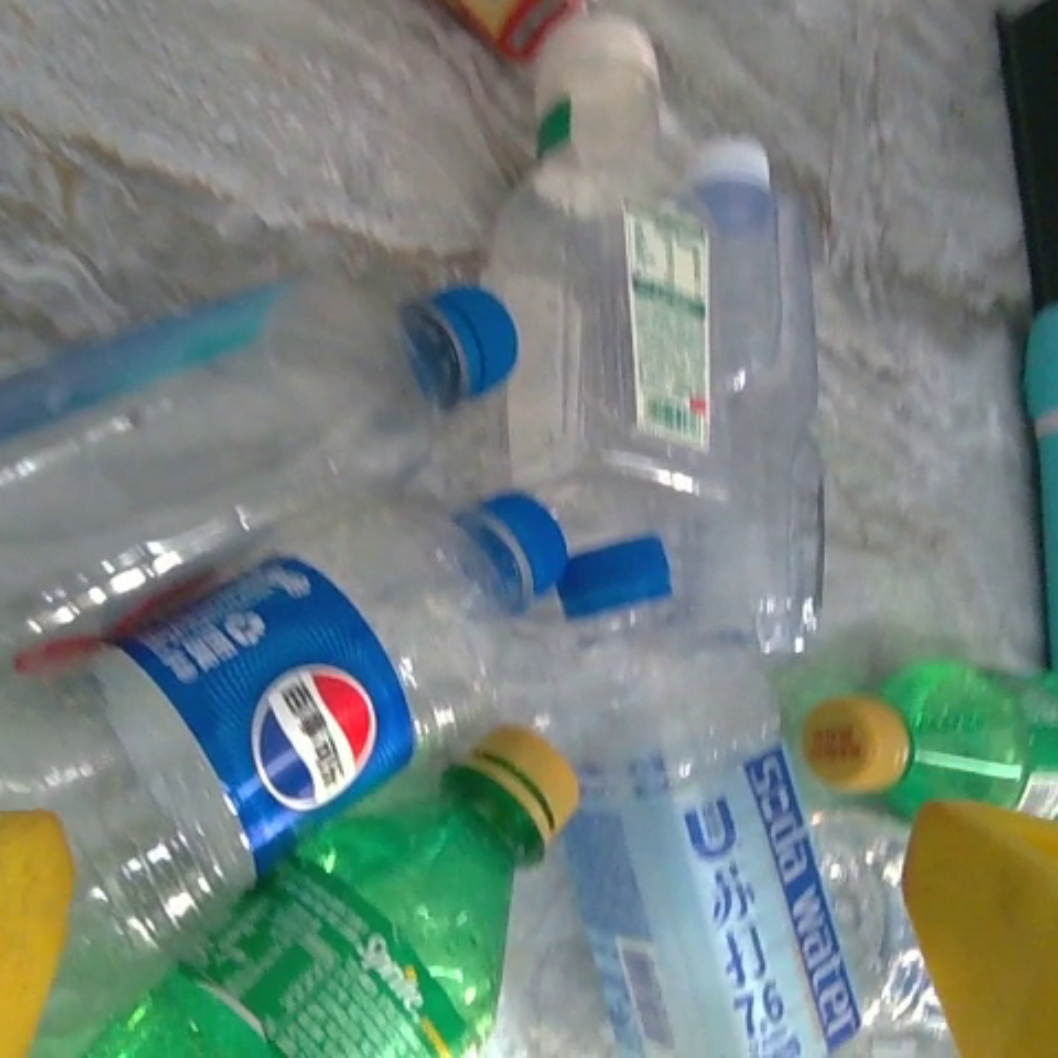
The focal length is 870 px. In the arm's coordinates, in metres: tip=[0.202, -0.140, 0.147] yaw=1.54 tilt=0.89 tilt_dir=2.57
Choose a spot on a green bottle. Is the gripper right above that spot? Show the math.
Green bottle: pixel (364, 953)
Spot straight below the gripper: (255, 824)
Error right in the image ≈ 0.023 m
Error up in the image ≈ -0.023 m
Image right, in the arm's axes = (cos(yaw), sin(yaw)) = (cos(1.54), sin(1.54)) = (0.031, 1.000)
Image up, in the arm's axes = (-sin(yaw), cos(yaw)) = (-1.000, 0.031)
Move = error right × image right + error up × image up = 0.023 × (0.031, 1.000) + (-0.023) × (-1.000, 0.031) = (0.024, 0.022) m
Goal = tip + move = (0.202, -0.140) + (0.024, 0.022) = (0.226, -0.118) m
Distance to move = √(0.024² + 0.022²) = 0.033 m
Lined up (within 0.02 m)? 0.033 ≥ 0.02, so no
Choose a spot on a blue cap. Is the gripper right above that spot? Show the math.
Blue cap: pixel (620, 574)
Spot straight below the gripper: (255, 824)
Error right in the image ≈ 0.103 m
Error up in the image ≈ 0.062 m
Image right, in the arm's axes = (cos(yaw), sin(yaw)) = (cos(1.54), sin(1.54)) = (0.031, 1.000)
Image up, in the arm's axes = (-sin(yaw), cos(yaw)) = (-1.000, 0.031)
Move = error right × image right + error up × image up = 0.103 × (0.031, 1.000) + 0.062 × (-1.000, 0.031) = (-0.059, 0.105) m
Goal = tip + move = (0.202, -0.140) + (-0.059, 0.105) = (0.143, -0.035) m
Distance to move = √((-0.059)² + 0.105²) = 0.120 m
Lined up (within 0.02 m)? 0.120 ≥ 0.02, so no
